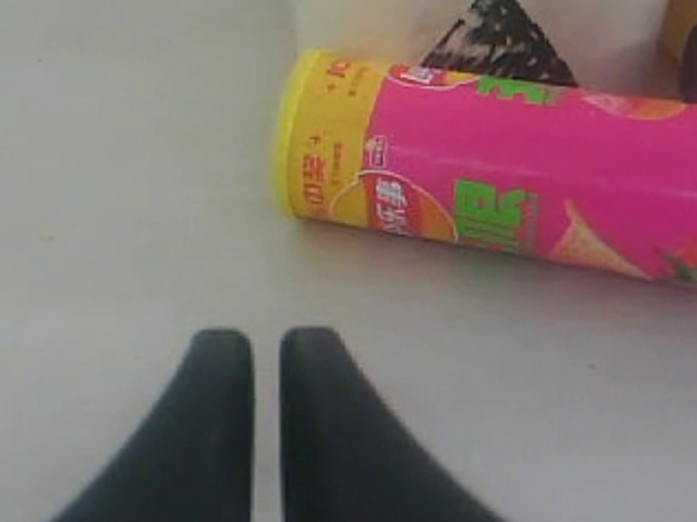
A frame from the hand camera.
Estimate depth: the magenta tube at (585,178). I need it in inches.
=> 15.2
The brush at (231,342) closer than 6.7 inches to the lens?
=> brush not found
Estimate the distance that separates point (346,98) and point (538,350). I need it in inches.
=> 4.6
